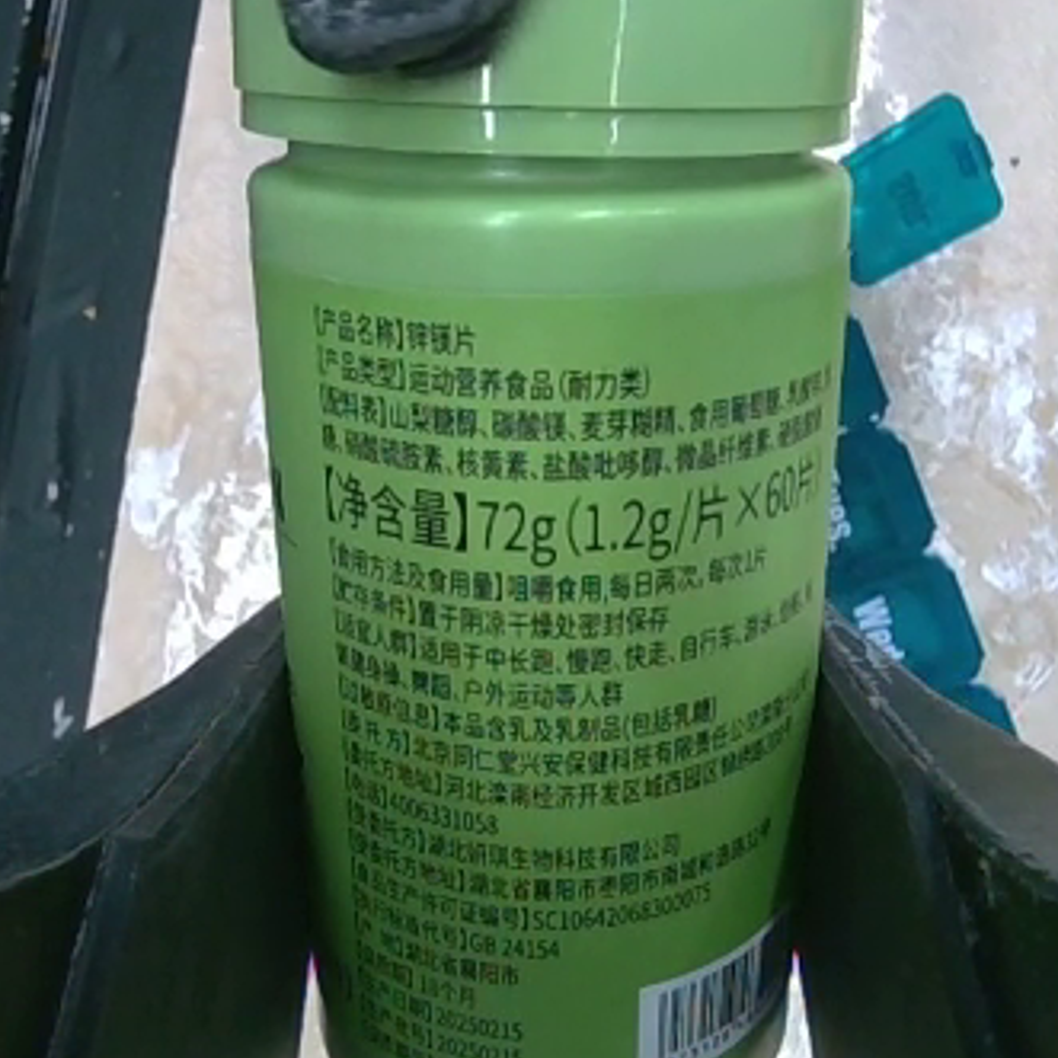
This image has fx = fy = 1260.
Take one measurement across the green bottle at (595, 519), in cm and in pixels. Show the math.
Actual size ≈ 4.5 cm
Opposite edges: (279, 519), (826, 519)
Apparent size = 826 - 279 = 547 px
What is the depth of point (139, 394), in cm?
29.8
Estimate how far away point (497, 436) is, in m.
0.09
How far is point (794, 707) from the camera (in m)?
0.11
